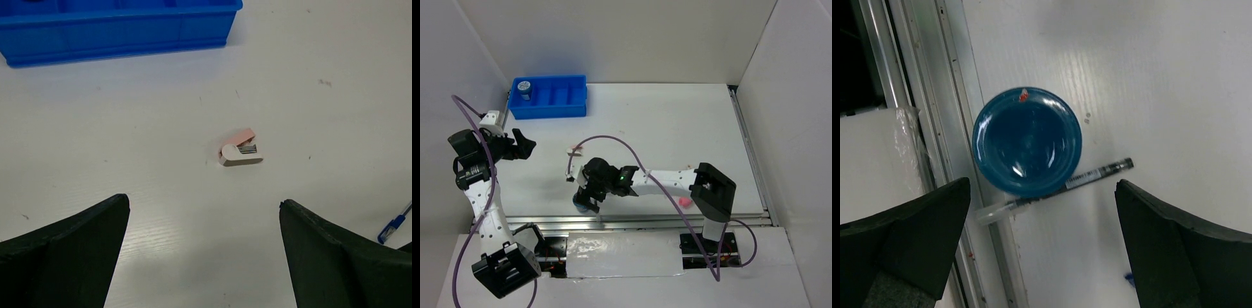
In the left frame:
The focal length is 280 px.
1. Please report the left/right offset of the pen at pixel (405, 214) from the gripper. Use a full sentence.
The lateral move that lines the hand up with the pen at pixel (405, 214) is 12.7 in right.
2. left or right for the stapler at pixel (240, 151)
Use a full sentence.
The side of the gripper that the stapler at pixel (240, 151) is on is the right.
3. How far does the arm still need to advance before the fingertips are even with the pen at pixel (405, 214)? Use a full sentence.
Along the tool axis, the pen at pixel (405, 214) sits beyond the tool tip by 6.1 in.
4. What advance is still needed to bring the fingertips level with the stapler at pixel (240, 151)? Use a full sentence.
For the fingertips to be even with the stapler at pixel (240, 151), the arm must advance 7.9 in.
